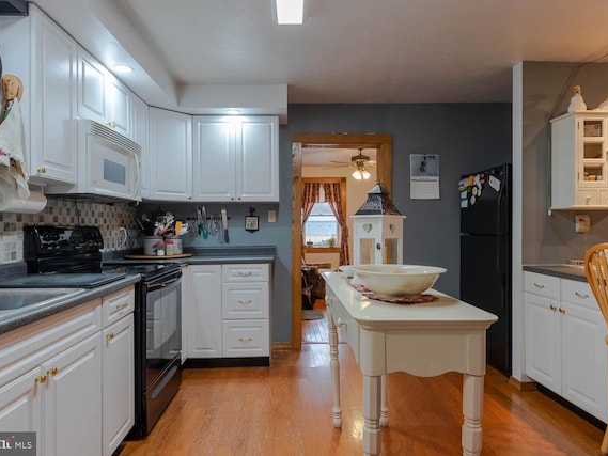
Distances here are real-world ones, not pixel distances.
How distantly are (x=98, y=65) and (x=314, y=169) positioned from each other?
16.2 feet

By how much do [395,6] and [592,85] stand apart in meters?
1.77

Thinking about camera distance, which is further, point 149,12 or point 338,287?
point 149,12

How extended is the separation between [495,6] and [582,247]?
1.80 metres

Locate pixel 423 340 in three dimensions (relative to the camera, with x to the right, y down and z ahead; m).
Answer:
(0.40, 0.37, 1.23)

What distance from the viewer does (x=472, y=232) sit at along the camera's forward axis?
3256 millimetres

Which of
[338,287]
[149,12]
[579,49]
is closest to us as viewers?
[338,287]

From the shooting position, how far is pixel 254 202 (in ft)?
11.2

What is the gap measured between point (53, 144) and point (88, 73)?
1.88ft

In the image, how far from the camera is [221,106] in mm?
3101

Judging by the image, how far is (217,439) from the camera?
2005 millimetres

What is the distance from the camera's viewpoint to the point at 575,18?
7.07 feet

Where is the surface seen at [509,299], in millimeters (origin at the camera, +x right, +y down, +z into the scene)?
(1537, 536, 2773)

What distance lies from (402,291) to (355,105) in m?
2.60

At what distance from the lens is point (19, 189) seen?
161cm

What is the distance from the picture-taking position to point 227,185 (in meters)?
3.30

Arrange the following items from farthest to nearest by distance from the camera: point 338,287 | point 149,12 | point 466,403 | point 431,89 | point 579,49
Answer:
point 431,89
point 579,49
point 149,12
point 338,287
point 466,403

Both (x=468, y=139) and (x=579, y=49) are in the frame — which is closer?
(x=579, y=49)

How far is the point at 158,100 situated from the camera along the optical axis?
2.95 meters

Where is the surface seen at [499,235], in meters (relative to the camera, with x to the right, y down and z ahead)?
(1.49, 0.06, 2.83)

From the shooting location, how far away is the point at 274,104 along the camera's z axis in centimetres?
308

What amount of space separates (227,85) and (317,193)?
4.14 m

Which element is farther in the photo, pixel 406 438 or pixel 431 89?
pixel 431 89
